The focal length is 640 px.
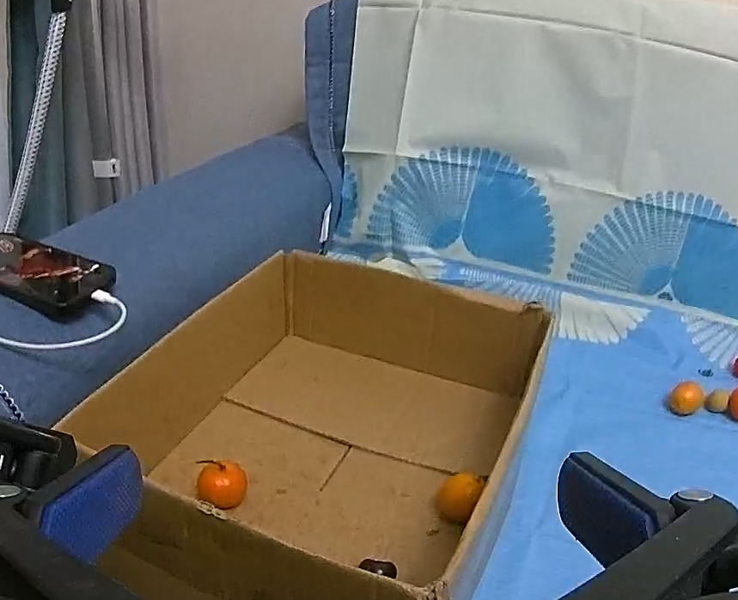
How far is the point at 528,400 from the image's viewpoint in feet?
1.521

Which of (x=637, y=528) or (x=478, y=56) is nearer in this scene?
(x=637, y=528)

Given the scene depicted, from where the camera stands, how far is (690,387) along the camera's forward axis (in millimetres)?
640

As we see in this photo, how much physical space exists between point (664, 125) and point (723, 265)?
8.25 inches

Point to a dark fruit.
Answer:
(377, 567)

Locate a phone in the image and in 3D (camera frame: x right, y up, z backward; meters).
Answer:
(36, 273), at (-0.288, 0.023, -0.505)

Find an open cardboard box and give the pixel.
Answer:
[517, 408]

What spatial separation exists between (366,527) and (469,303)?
239 millimetres

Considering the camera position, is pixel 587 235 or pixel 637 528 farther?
pixel 587 235

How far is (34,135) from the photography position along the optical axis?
867mm

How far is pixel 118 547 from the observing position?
41.0 cm

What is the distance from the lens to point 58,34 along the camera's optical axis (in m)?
0.833

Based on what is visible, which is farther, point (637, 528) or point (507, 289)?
point (507, 289)

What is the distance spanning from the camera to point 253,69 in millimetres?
1150

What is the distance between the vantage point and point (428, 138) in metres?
0.882

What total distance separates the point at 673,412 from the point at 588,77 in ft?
1.481

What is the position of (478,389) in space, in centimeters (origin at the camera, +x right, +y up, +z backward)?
(11.1, -9.1, -64.1)

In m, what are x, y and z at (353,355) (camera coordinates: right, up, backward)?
(-0.017, -0.059, -0.685)

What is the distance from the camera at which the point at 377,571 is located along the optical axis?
0.413 meters

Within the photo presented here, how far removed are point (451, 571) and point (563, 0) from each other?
765mm
